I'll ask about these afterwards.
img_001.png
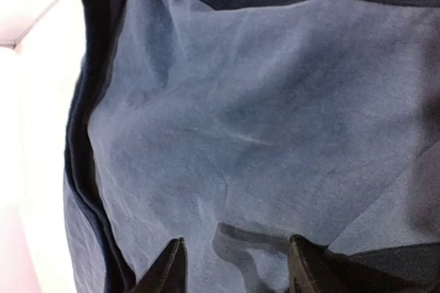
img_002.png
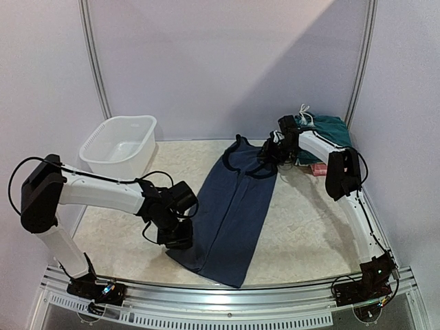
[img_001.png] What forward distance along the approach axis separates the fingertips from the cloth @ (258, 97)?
1.1 inches
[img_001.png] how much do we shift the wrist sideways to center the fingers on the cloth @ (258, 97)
right 0.3 inches
